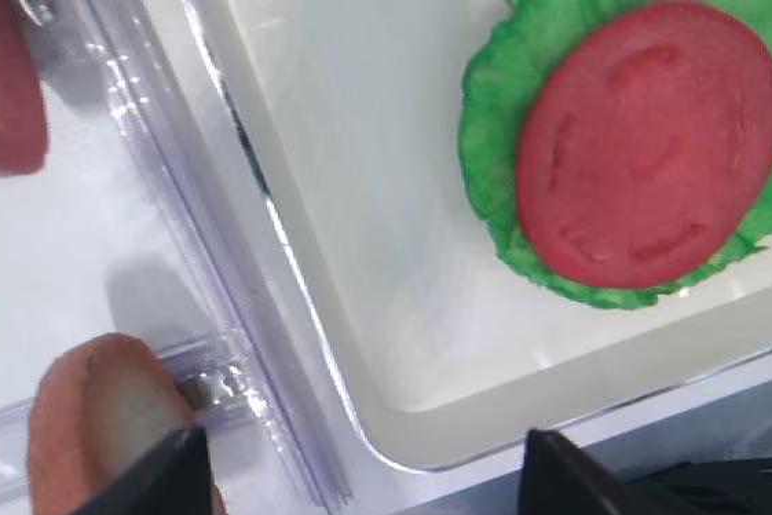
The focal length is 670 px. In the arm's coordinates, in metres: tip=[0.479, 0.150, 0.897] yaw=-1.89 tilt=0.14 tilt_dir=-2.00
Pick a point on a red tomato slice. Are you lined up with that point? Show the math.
Red tomato slice: pixel (650, 143)
Where the gripper would land: (315, 254)
Offset right in the image ≈ 0.095 m
Offset up in the image ≈ 0.039 m
Image right, in the arm's axes = (cos(yaw), sin(yaw)) = (cos(-1.89), sin(-1.89)) = (-0.314, -0.949)
Image up, in the arm's axes = (-sin(yaw), cos(yaw)) = (0.949, -0.314)
Move = offset right · image right + offset up · image up = 0.095 · (-0.314, -0.949) + 0.039 · (0.949, -0.314) = (0.007, -0.102) m
Goal = tip + move = (0.479, 0.150) + (0.007, -0.102) = (0.486, 0.048) m
Distance to move = √(0.007² + (-0.102)²) = 0.102 m
Lined up (within 0.02 m)? 0.102 ≥ 0.02, so no
